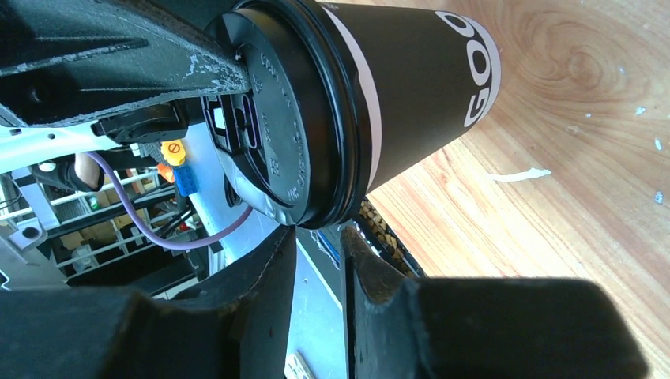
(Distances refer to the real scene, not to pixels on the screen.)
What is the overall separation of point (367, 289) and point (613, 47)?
0.135 metres

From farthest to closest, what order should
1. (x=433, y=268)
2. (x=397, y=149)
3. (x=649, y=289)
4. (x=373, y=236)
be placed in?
(x=373, y=236) → (x=433, y=268) → (x=649, y=289) → (x=397, y=149)

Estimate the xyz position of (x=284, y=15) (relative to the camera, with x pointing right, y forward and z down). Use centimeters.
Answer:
(-1.4, 10.2, -5.2)

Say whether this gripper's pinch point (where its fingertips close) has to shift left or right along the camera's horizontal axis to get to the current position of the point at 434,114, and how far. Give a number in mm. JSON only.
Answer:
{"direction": "right", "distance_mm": 45}

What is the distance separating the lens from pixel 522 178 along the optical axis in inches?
6.76

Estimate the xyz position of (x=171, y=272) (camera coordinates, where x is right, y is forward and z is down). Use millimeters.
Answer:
(-1800, 3802, 960)

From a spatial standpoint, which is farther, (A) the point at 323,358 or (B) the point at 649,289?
(A) the point at 323,358

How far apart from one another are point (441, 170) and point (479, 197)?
29 millimetres

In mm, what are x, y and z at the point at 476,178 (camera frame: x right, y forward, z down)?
(83, 194, -5)

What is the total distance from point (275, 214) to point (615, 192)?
0.466ft

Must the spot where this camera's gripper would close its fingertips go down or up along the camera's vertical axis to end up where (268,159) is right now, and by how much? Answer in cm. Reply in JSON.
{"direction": "up", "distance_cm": 2.9}

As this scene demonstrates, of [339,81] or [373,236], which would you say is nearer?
[339,81]

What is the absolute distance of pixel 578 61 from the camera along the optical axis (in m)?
0.137

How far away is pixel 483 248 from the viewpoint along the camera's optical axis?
0.206 meters

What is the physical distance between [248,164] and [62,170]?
1.668 feet

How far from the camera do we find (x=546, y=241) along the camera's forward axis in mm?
173

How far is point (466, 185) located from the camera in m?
0.200

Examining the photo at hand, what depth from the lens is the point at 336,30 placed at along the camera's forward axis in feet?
0.334

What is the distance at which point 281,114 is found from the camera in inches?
4.21

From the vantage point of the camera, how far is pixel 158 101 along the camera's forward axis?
5.09 inches

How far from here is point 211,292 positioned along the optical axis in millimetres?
71

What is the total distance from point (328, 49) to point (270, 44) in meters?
0.017

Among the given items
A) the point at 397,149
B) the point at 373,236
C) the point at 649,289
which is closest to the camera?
the point at 397,149

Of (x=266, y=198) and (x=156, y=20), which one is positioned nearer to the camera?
(x=156, y=20)

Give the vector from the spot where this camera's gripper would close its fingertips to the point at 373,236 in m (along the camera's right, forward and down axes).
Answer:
(0.044, 0.158, 0.026)

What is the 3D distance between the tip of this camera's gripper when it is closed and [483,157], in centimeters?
10.2

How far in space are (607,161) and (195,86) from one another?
0.168 m
